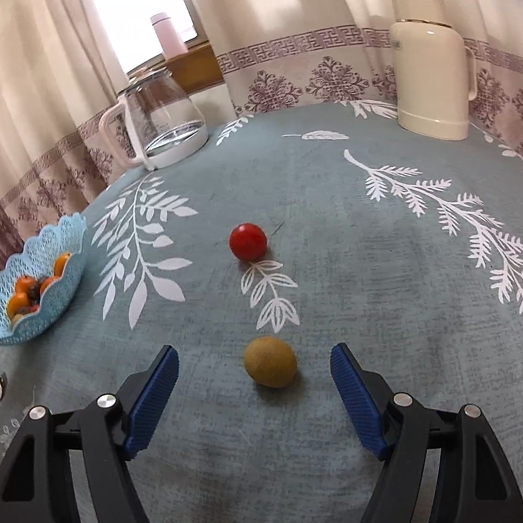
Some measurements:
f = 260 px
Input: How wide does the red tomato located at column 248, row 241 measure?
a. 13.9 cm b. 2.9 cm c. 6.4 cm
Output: b
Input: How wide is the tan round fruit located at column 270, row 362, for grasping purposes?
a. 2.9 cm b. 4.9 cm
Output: a
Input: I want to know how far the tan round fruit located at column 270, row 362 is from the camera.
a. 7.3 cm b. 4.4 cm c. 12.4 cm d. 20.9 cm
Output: c
